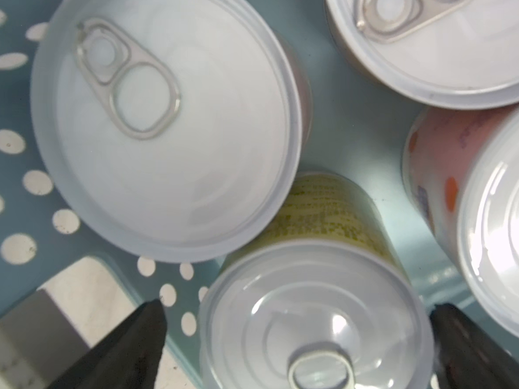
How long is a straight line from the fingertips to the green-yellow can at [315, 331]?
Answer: About 0.6 cm.
